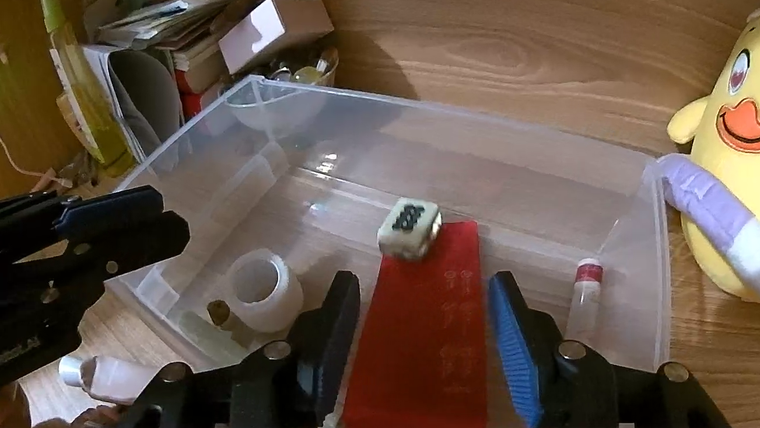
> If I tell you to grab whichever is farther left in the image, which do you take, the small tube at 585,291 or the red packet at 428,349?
the red packet
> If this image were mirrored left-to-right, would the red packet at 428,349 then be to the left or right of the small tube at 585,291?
right
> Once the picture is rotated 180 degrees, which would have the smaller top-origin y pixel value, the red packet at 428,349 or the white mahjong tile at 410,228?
the red packet
